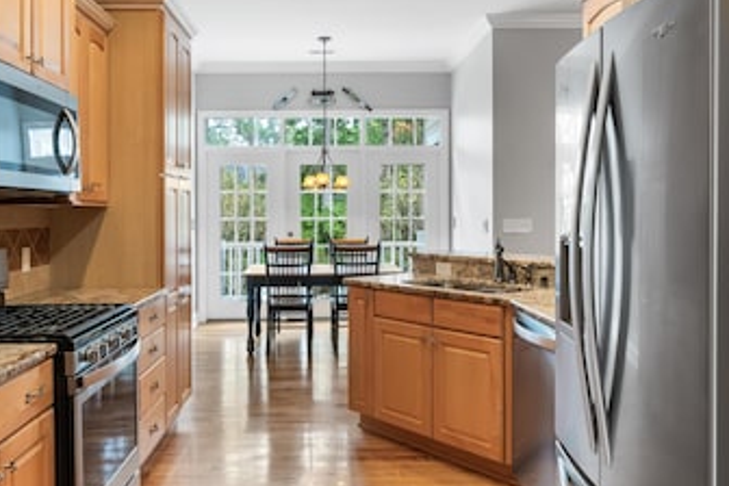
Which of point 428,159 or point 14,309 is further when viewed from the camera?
point 428,159

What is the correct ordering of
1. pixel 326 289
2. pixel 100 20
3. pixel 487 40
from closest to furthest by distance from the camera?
pixel 100 20 < pixel 487 40 < pixel 326 289

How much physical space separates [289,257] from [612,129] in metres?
4.70

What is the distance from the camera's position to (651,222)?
4.67ft

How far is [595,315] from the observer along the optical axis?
1.63 m

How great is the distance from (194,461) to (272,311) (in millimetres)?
2800

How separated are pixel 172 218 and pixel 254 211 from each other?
3.92m

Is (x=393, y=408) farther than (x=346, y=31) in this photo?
No

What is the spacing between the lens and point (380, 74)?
24.7 feet

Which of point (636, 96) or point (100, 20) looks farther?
point (100, 20)

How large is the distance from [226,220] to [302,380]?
305 centimetres

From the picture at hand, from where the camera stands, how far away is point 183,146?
410 cm

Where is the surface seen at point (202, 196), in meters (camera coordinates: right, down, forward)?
(-1.83, -0.53, 7.55)

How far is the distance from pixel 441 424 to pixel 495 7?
350cm

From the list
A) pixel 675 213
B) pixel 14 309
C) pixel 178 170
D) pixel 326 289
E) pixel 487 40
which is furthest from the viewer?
pixel 326 289

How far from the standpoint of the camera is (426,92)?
24.9ft

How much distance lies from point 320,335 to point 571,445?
5238mm

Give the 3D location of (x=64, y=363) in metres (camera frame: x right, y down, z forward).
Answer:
(-0.93, 0.37, 2.07)

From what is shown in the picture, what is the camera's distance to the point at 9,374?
1742 mm

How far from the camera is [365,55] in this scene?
712 cm

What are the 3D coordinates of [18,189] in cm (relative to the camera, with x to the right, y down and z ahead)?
(-117, -18, 222)

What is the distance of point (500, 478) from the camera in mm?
3291

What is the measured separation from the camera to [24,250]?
3196 mm
